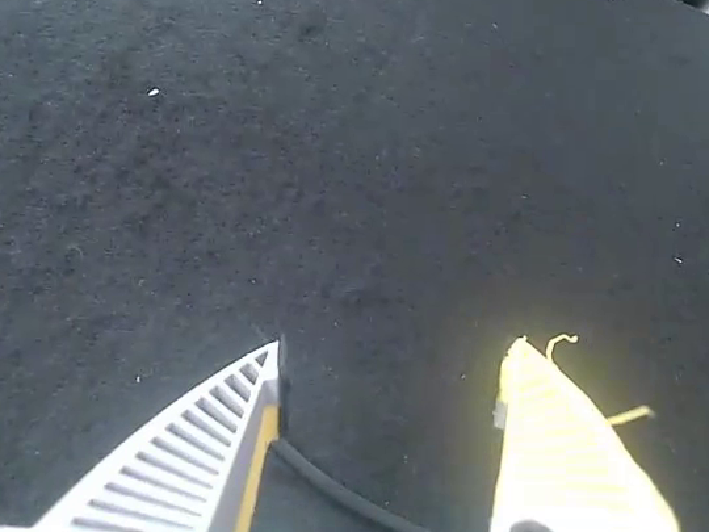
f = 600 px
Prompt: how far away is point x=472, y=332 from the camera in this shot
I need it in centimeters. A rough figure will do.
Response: 23

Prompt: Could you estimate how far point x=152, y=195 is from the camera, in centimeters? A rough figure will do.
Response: 23

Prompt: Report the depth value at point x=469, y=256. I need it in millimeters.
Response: 246

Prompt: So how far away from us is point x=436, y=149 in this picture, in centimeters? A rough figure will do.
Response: 27

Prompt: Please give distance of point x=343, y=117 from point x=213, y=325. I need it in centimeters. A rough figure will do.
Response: 11

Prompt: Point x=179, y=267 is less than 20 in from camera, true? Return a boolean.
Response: True

